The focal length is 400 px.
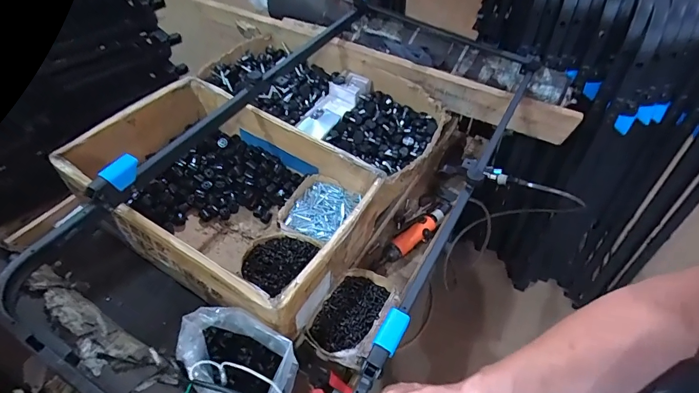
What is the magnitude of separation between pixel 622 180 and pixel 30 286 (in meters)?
1.284

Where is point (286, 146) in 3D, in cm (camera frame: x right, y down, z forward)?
(-14.0, -11.1, 89.8)

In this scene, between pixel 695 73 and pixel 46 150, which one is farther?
pixel 46 150

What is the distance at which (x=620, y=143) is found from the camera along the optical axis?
101.2 centimetres

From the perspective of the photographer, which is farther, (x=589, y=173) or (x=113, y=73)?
(x=113, y=73)

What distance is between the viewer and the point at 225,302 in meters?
0.659

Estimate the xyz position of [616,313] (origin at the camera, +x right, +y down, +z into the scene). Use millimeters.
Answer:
(271, 118, 409)

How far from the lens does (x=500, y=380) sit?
0.419m

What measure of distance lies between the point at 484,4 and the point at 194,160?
3.199 ft

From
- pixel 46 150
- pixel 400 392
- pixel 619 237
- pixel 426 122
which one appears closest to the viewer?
pixel 400 392

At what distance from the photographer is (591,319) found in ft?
1.375

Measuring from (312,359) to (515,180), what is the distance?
0.615 m

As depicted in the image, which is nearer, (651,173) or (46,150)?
(651,173)

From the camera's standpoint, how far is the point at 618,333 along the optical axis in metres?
0.400

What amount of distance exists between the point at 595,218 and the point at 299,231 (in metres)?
0.939

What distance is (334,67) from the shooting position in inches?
46.38

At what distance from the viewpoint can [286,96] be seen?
3.526 ft

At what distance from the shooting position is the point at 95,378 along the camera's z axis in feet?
1.599

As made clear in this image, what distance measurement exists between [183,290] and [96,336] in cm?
25.5

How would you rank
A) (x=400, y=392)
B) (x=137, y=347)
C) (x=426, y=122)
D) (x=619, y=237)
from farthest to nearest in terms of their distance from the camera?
1. (x=619, y=237)
2. (x=426, y=122)
3. (x=137, y=347)
4. (x=400, y=392)

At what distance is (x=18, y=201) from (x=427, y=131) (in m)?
1.506

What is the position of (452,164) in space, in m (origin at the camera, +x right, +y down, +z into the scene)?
(0.280, -0.087, 1.091)

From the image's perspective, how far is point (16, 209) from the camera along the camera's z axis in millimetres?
1494
